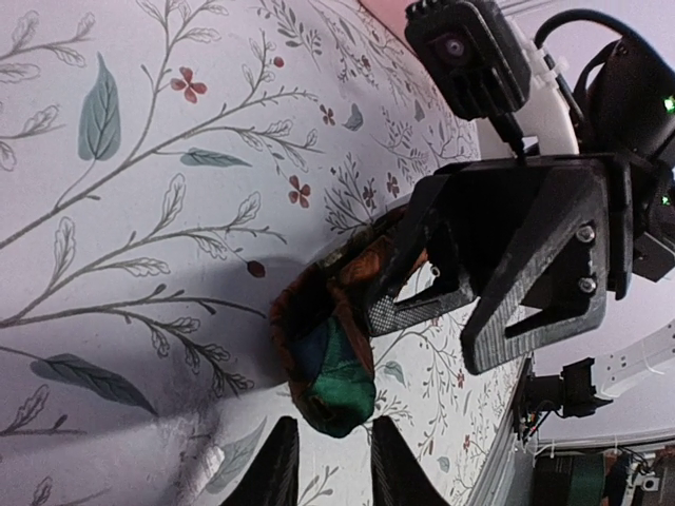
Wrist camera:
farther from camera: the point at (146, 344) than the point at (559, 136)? No
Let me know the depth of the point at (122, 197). 8.6 centimeters
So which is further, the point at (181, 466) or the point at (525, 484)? The point at (525, 484)
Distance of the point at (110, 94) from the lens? 8.4 centimeters
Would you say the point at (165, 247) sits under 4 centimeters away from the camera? No
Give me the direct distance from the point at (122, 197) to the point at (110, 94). 3.2 centimeters
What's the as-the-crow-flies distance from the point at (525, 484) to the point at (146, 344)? 74.3 centimeters
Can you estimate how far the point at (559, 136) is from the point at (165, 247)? 16.0 centimeters
